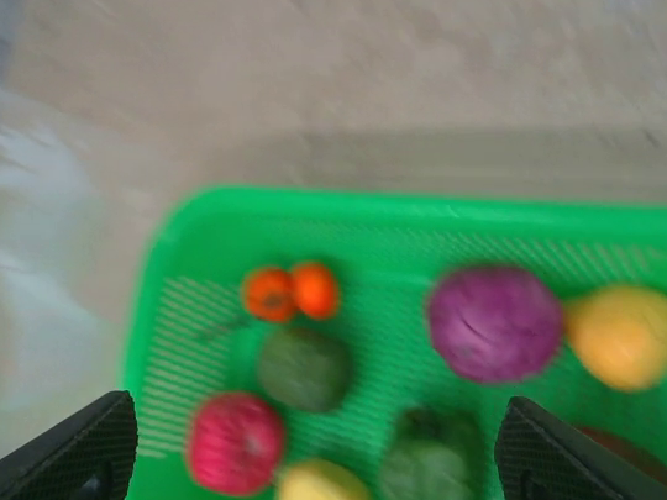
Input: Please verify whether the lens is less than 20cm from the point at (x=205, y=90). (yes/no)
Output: no
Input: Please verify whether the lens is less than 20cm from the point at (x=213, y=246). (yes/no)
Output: no
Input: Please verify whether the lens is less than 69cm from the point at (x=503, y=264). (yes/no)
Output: yes
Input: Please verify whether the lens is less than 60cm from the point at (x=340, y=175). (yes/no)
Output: yes
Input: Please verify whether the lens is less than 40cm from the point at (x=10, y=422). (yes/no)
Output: no
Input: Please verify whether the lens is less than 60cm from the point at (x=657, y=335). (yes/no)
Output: yes
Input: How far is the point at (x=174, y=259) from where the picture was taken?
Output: I'd say 35.0cm.
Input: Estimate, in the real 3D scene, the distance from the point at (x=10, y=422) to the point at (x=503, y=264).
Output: Estimated: 56.2cm.
